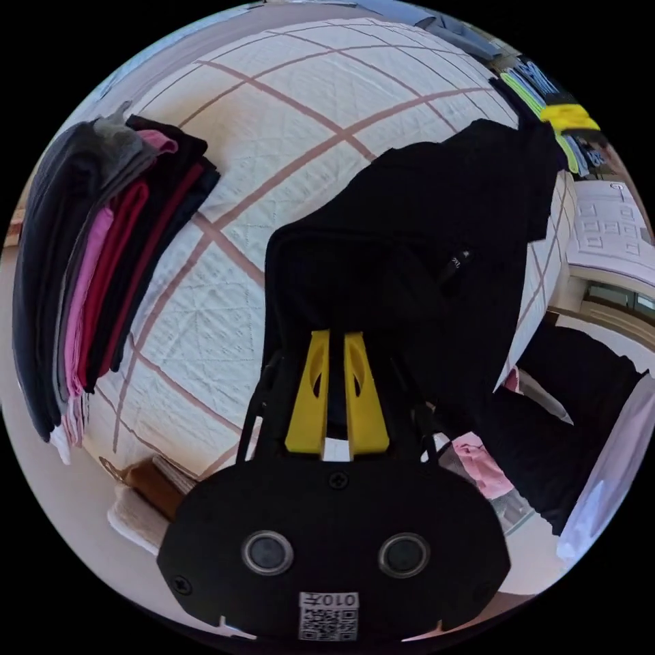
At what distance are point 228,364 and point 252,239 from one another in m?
0.125

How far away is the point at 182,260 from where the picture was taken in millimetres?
145

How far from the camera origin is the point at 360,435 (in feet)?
0.214

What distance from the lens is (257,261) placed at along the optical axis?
0.158 metres

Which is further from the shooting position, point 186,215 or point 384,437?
point 186,215

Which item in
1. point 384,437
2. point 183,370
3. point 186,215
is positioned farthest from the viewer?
point 183,370

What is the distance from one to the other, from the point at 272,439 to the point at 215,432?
0.692 ft

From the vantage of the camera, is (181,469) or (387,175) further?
(181,469)

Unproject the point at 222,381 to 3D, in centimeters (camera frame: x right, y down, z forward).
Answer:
(-11.8, 5.2, 18.6)

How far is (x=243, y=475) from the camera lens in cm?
4.6

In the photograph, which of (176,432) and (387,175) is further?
(176,432)

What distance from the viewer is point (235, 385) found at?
189 millimetres

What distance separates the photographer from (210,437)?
0.205 metres

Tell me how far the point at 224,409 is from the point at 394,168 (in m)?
0.330

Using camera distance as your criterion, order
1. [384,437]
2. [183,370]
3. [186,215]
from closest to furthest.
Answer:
[384,437] < [186,215] < [183,370]

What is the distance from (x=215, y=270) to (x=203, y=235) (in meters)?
0.038

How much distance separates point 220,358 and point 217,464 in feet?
0.607

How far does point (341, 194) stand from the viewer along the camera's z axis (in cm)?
15.2

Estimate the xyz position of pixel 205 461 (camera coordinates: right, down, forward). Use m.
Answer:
(-0.191, 0.196, 0.216)

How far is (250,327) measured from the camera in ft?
0.574

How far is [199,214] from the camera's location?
13.6cm

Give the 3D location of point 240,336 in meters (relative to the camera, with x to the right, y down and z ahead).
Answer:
(-0.087, 0.002, 0.176)

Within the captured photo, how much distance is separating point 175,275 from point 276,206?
12.0 centimetres
